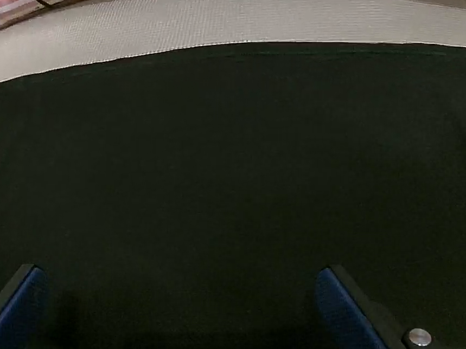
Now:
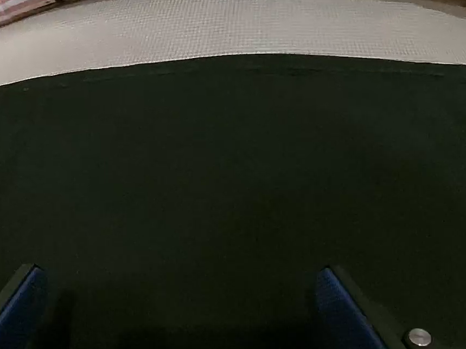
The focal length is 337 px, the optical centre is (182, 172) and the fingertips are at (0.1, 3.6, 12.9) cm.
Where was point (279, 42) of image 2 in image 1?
[247, 34]
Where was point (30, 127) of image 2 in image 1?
[23, 119]
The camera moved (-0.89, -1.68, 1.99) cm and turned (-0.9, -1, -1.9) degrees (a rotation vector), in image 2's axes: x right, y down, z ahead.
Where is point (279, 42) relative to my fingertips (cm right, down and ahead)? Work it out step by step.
In image 1: (247, 34)
Lens distortion: too large to triangulate
Depth ~ 19.5 cm
Right of the camera ~ 6.1 cm
Down from the camera ~ -8.2 cm
From the fingertips = (right, down, depth) - fingertips = (6.1, -8.2, 19.5) - (0.1, 3.6, 12.9) = (6.0, -11.8, 6.6) cm
Would the fingertips close on that exact spot? no
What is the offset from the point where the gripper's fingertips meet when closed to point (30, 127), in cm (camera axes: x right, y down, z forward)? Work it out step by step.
In image 1: (23, 119)
Lens distortion: too large to triangulate
Depth ~ 20.4 cm
Right of the camera ~ -10.0 cm
Down from the camera ~ -3.0 cm
From the fingertips = (right, down, depth) - fingertips = (-10.0, -3.0, 20.4) - (0.1, 3.6, 12.9) = (-10.1, -6.6, 7.5) cm
Would the fingertips close on that exact spot? no
